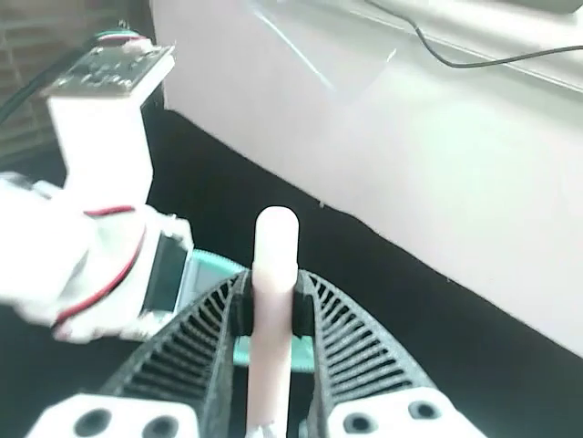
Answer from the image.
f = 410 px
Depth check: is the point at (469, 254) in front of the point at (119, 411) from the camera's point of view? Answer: No.
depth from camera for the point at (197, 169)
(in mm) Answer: Around 581mm.
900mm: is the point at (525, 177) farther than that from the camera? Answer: No.
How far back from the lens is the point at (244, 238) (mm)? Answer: Around 491mm.
